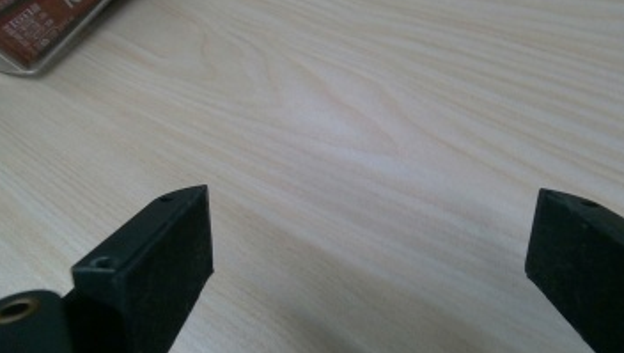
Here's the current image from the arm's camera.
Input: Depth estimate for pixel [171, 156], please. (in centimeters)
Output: Maybe 16.7 cm.
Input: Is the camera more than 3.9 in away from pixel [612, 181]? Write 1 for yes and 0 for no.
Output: 1
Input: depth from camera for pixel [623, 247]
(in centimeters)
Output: Somewhere near 6.5 cm.
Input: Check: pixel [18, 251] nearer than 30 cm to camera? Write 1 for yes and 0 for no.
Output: 1
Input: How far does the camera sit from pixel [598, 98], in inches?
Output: Around 6.1 in.
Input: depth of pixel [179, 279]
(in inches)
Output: Roughly 3.1 in from the viewpoint.
